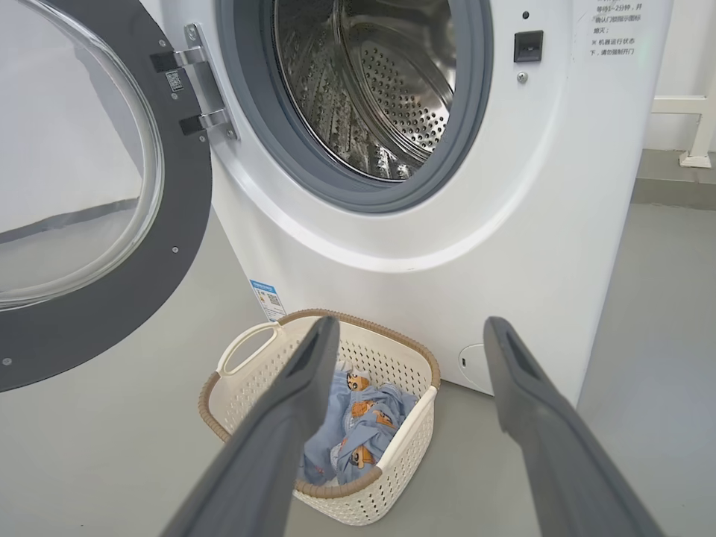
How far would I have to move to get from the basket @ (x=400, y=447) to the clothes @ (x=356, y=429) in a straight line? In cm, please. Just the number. 9.5
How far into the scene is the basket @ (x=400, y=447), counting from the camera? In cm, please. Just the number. 34.8
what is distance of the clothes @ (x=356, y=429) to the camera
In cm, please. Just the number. 43.1
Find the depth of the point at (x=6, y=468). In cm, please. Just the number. 63.7
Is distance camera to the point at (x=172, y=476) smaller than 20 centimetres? no
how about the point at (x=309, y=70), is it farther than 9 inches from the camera yes
